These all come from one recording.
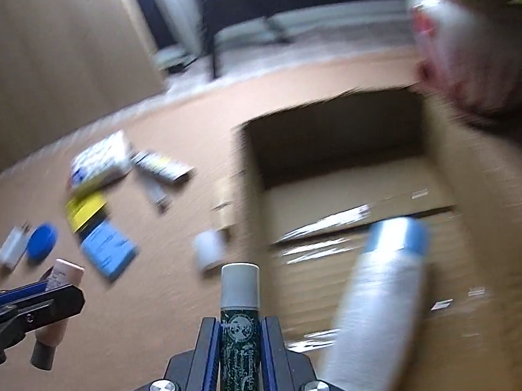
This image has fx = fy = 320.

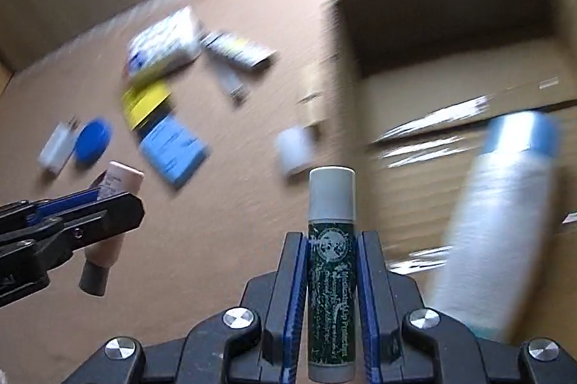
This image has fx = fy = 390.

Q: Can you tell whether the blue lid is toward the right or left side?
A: right
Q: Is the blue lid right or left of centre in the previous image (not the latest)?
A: right
